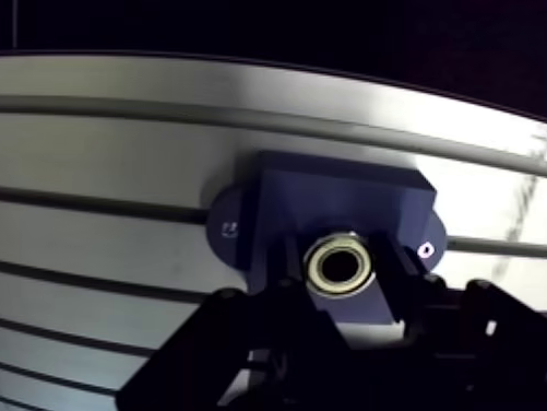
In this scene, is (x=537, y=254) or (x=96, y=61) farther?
(x=537, y=254)

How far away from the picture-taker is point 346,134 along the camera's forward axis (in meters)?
0.186

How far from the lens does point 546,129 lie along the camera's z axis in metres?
0.180

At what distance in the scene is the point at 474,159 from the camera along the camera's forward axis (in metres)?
0.192

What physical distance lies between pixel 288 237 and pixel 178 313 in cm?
9.4

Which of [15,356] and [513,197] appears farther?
[15,356]

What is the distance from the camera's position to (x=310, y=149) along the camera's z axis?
18.5 centimetres

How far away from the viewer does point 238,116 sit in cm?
18.3

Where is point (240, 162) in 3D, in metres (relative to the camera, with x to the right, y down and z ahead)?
(-0.015, -0.019, 0.188)

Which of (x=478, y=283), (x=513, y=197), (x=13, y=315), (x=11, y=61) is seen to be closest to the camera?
(x=478, y=283)

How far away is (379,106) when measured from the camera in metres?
0.177

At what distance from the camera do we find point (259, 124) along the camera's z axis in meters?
0.184

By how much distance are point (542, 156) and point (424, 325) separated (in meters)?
0.140

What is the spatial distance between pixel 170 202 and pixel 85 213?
4.7 cm

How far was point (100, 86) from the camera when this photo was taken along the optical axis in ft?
0.560

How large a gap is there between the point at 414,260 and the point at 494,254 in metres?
0.088

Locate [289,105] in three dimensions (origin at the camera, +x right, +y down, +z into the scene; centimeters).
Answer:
(0.7, -4.3, 17.7)

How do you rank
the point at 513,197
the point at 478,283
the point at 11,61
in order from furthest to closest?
the point at 513,197
the point at 11,61
the point at 478,283

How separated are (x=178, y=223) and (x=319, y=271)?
0.239 ft

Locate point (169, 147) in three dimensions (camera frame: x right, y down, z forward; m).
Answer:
(-0.047, -0.026, 0.184)

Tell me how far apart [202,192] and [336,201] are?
64 millimetres

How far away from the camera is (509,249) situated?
0.706ft

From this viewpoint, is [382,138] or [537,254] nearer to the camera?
[382,138]
